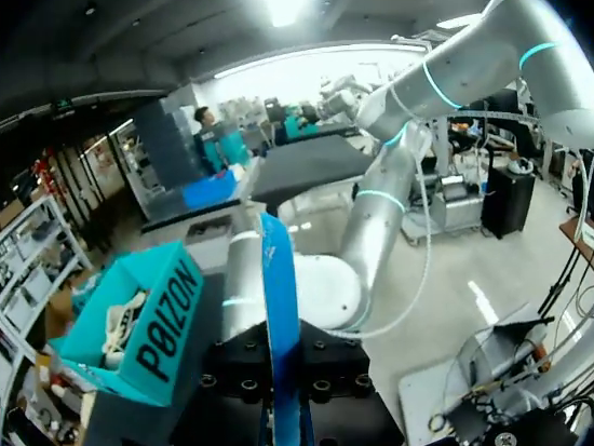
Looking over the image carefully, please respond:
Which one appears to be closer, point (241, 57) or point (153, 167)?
point (153, 167)

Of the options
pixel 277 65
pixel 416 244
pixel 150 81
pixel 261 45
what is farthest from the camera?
pixel 277 65

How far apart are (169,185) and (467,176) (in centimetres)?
256.5

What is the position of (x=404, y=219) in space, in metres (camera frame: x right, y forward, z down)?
(0.915, 1.795, -0.040)

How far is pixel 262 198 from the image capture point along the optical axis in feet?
3.934

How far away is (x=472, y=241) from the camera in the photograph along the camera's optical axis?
146.5cm

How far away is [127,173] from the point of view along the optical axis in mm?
3149

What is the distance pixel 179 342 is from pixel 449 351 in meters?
1.223

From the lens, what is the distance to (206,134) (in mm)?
1606

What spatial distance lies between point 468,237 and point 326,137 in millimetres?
1577

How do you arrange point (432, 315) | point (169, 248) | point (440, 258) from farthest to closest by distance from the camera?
point (440, 258) > point (432, 315) > point (169, 248)

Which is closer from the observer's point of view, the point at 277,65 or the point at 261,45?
the point at 261,45

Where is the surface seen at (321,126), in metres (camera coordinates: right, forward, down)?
(0.314, 2.680, -1.206)

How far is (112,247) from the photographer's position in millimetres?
2763

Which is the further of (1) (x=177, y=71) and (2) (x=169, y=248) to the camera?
(1) (x=177, y=71)

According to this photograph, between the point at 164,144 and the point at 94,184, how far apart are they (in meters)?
2.794

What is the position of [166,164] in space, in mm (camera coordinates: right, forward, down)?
(-994, 1521, -470)

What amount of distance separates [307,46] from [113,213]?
501.2 centimetres

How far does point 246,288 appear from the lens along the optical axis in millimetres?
299

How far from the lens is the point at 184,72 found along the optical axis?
12.739 ft

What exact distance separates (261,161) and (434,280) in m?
1.576

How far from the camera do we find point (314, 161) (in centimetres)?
145.5

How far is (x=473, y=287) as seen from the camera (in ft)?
3.688
